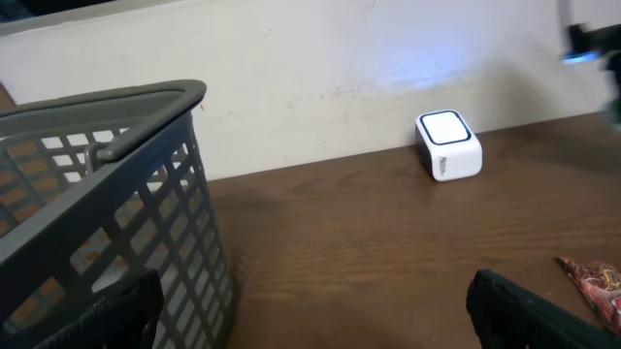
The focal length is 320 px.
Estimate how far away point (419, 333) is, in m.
0.34
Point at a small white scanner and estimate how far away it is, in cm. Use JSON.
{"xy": [447, 142], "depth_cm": 54.4}
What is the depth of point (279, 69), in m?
0.60
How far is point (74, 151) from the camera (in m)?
0.36
